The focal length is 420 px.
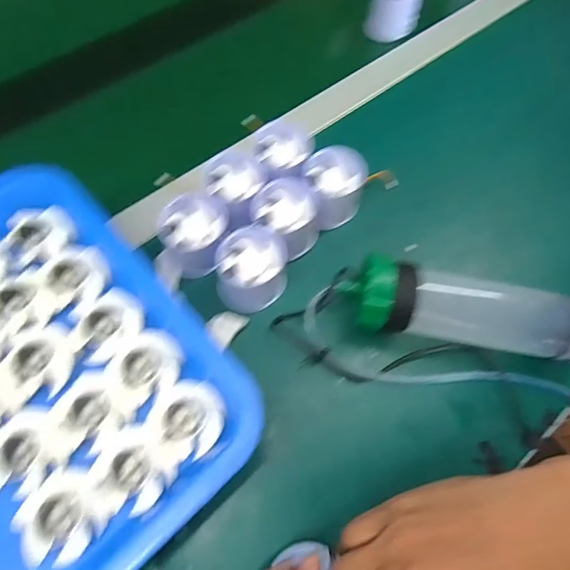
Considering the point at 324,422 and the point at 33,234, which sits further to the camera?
the point at 324,422

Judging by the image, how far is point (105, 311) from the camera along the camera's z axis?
28.4 centimetres

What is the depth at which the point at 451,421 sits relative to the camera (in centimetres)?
34.3

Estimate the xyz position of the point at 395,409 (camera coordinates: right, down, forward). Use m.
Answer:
(0.090, 0.101, 0.343)

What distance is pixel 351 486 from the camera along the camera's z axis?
0.326 metres

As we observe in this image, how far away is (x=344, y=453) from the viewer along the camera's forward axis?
333 mm

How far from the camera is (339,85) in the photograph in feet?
1.618

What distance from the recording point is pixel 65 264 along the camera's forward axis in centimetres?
29.5

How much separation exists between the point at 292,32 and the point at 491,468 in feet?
1.832

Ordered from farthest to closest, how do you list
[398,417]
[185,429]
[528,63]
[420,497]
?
1. [528,63]
2. [398,417]
3. [185,429]
4. [420,497]

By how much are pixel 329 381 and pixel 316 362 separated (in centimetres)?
1.8

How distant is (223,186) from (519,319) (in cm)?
27.8

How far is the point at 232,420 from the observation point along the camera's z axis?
25.6cm

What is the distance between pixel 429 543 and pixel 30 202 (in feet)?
1.076

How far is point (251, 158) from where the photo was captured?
15.33 inches

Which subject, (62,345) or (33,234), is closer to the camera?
(62,345)

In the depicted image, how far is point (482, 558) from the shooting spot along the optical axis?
0.616 feet

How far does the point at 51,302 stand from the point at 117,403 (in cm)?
8.7

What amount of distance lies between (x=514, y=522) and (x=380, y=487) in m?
0.139

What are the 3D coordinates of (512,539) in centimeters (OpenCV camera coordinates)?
(10.3, 11.5, 19.3)

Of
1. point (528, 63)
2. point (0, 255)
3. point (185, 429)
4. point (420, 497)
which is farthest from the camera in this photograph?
point (528, 63)

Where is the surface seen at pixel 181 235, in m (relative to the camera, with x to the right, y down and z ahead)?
(-0.086, -0.041, 0.355)

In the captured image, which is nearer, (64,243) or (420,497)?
(420,497)
